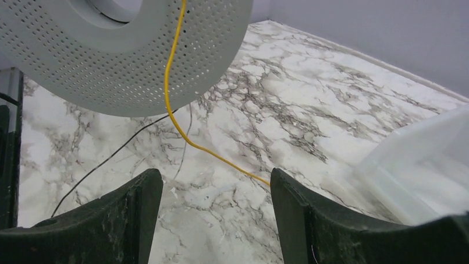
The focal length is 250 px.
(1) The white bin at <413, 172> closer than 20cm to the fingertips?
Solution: nope
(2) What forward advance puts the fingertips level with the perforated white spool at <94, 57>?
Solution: roughly 8.7cm
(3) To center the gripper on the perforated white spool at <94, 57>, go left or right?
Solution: left
